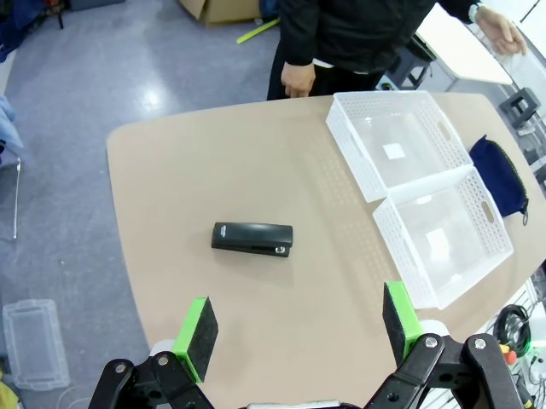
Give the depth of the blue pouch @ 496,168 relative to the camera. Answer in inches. about 25.5 in
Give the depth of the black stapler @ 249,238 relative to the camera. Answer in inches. about 16.8 in
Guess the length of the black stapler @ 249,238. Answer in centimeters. about 11.3 cm
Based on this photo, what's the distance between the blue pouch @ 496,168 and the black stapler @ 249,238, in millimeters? about 658 mm
